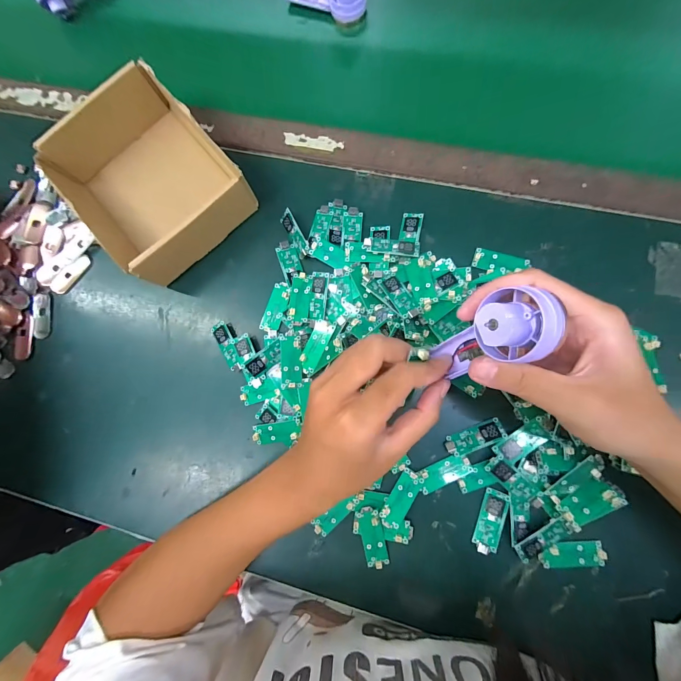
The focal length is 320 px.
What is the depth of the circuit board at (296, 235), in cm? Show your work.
Opposite edges: (284, 211), (308, 254)
Actual size ≈ 4.9 cm
Apparent size = sqrt((308 - 284)^2 + (254 - 211)^2) = 49 px
Depth = focal length * actual size / apparent size = 320 * 4.9 / 49 = 32.0 cm
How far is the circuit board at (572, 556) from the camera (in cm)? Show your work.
Opposite edges: (538, 557), (607, 554)
Actual size ≈ 5.7 cm
Apparent size = sqrt((607 - 538)^2 + (557 - 554)^2) = 69 px
Depth = focal length * actual size / apparent size = 320 * 5.7 / 69 = 26.4 cm
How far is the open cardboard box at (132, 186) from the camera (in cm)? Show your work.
Opposite edges: (82, 102), (209, 252)
Actual size ≈ 19.4 cm
Apparent size = sqrt((209 - 82)^2 + (252 - 102)^2) = 197 px
Depth = focal length * actual size / apparent size = 320 * 19.4 / 197 = 31.5 cm
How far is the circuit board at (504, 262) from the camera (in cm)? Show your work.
Opposite edges: (474, 254), (530, 267)
Actual size ≈ 5.4 cm
Apparent size = sqrt((530 - 474)^2 + (267 - 254)^2) = 57 px
Depth = focal length * actual size / apparent size = 320 * 5.4 / 57 = 30.3 cm
